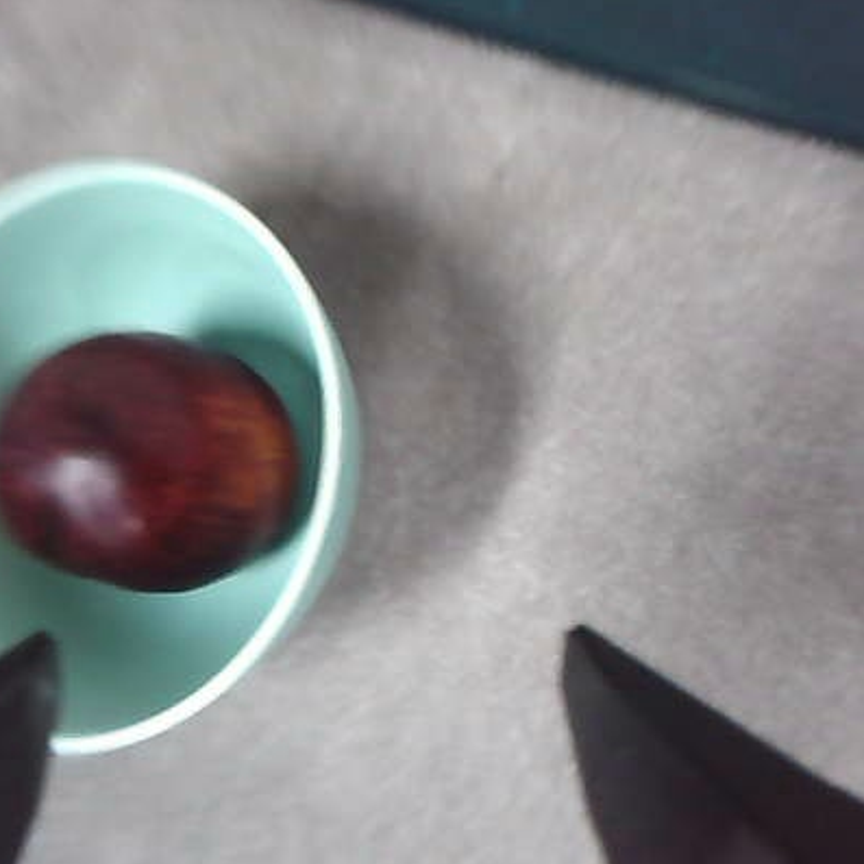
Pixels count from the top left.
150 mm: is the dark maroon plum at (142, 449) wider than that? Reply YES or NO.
NO
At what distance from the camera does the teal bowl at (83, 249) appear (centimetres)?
~22.4 cm
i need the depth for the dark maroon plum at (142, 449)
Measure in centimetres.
~19.8 cm
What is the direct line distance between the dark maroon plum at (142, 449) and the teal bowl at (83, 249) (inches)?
~2.2 in
